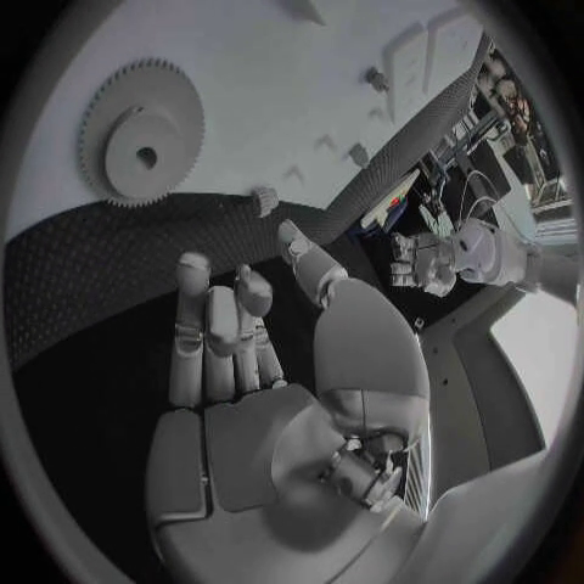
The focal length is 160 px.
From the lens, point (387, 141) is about 0.19 m away.
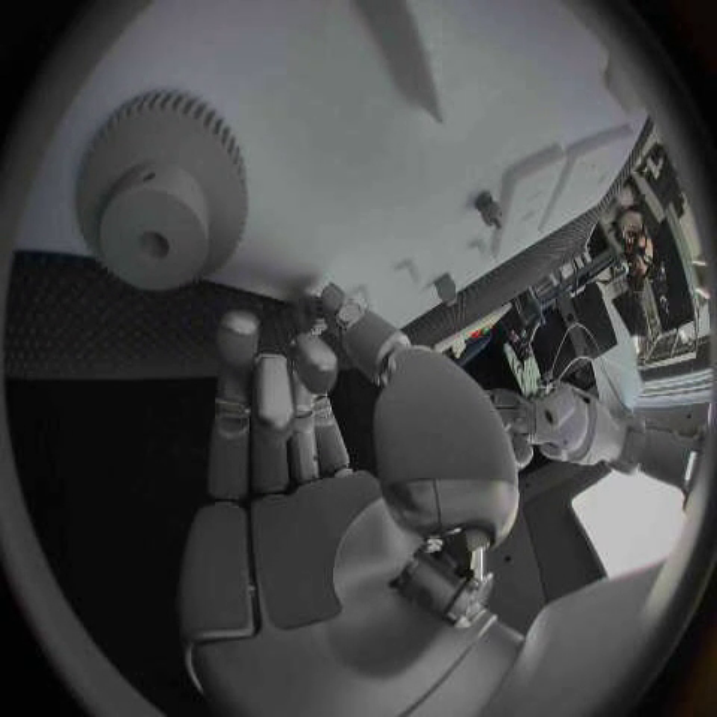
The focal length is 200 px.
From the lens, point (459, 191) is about 0.09 m away.
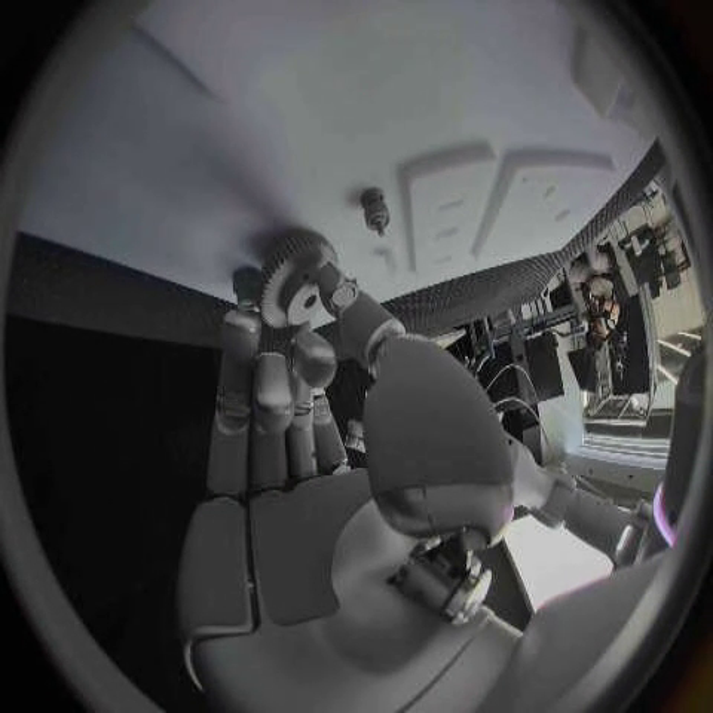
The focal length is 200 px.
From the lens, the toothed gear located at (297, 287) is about 0.12 m away.
